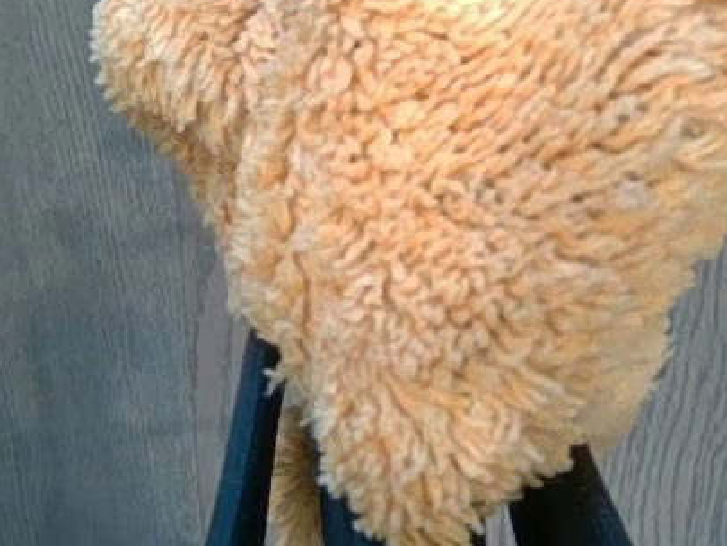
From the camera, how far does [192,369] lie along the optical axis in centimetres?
45.6

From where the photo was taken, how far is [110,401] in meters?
0.458

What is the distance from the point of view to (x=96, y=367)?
45.2cm

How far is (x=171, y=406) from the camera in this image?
0.462m

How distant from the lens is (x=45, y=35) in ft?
1.310

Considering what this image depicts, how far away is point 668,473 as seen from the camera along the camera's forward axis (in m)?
0.487

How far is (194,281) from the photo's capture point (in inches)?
17.31

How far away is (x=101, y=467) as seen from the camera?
47.0 cm

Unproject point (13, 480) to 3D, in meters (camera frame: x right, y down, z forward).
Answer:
(-0.148, 0.087, 0.471)

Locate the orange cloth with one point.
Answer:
[517,70]

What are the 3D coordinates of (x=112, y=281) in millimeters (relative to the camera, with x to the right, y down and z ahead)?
(-98, 3, 438)
